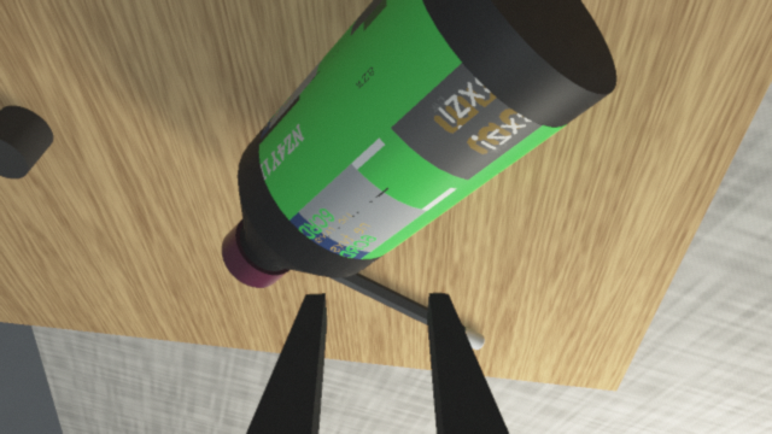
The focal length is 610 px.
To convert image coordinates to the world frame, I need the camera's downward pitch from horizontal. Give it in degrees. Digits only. 43
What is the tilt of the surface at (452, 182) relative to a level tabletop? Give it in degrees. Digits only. 25
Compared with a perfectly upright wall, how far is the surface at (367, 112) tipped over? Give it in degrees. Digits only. 54
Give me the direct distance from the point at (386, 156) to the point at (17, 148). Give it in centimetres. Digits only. 17.7
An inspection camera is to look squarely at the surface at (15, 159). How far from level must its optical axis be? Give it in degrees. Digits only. 89
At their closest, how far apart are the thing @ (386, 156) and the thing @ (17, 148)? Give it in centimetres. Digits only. 9.0
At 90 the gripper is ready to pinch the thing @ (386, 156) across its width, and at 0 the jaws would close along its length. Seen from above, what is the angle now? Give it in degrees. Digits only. 52
